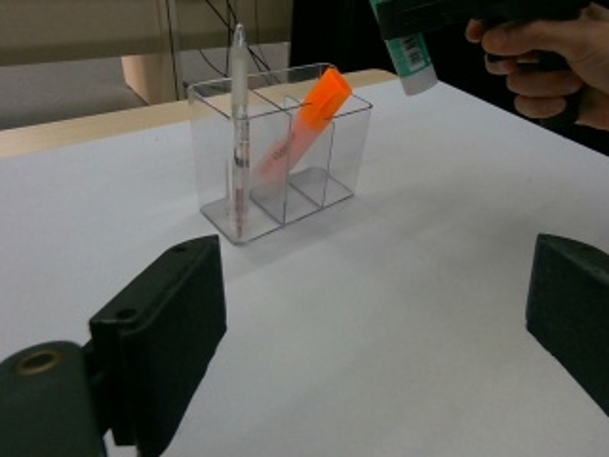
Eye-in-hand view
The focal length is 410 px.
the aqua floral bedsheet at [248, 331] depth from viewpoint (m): Can't see any aqua floral bedsheet.
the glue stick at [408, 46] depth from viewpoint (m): 0.277
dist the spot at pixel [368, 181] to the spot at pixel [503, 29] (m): 0.186
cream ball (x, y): No cream ball in view.
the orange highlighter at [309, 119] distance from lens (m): 0.283
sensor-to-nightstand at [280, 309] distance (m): Not in frame.
